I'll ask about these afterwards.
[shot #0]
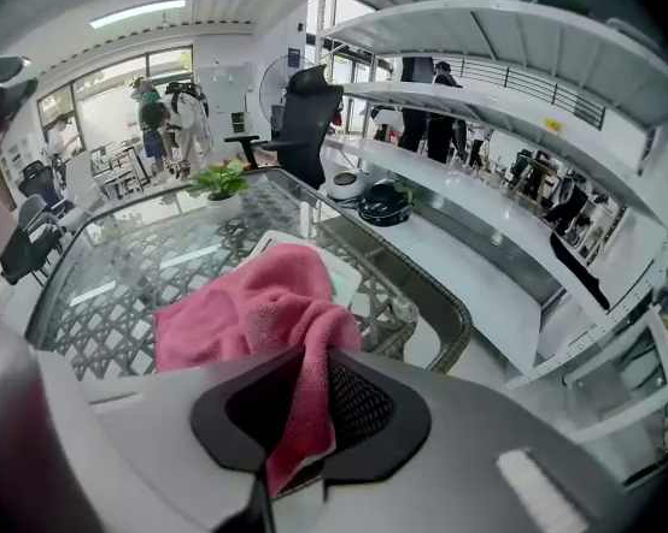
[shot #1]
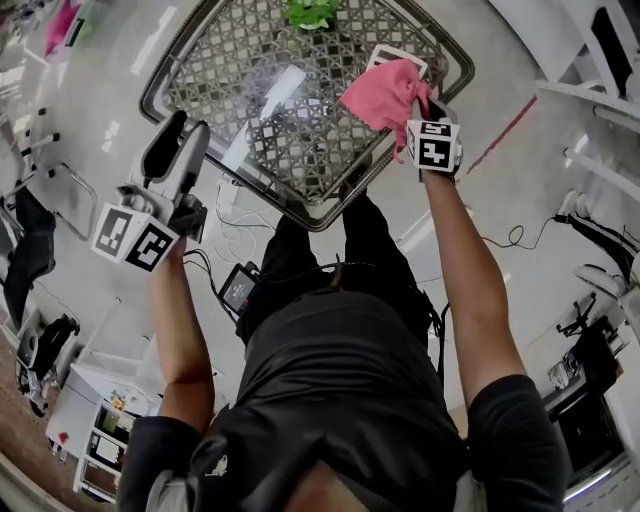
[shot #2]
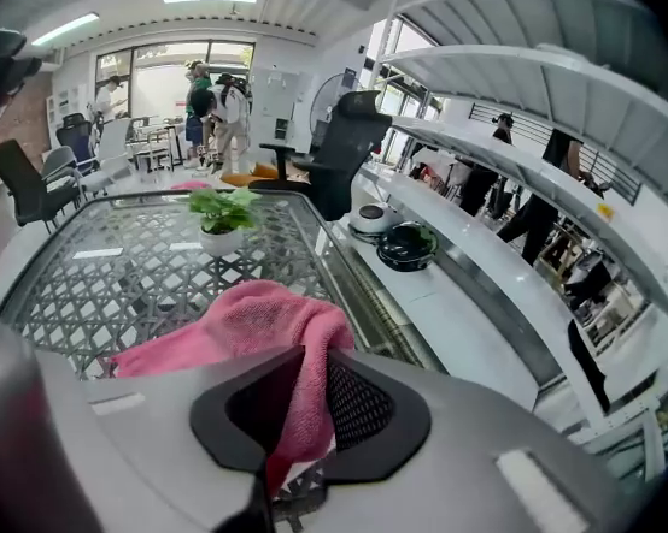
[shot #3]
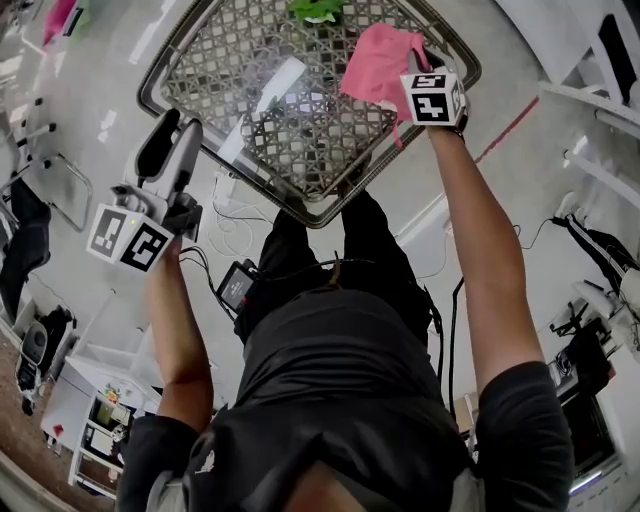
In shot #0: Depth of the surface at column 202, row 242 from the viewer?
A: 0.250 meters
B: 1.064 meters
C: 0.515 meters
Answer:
A
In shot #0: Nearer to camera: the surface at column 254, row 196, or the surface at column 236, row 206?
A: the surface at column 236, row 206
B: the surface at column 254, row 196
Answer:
A
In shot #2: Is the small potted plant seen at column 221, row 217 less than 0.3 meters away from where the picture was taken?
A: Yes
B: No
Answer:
A
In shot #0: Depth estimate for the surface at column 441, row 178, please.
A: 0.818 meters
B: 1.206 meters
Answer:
A
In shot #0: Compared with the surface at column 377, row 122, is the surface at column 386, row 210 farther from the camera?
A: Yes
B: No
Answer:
B
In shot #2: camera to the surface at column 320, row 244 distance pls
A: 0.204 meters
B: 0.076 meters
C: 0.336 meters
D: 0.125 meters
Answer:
C
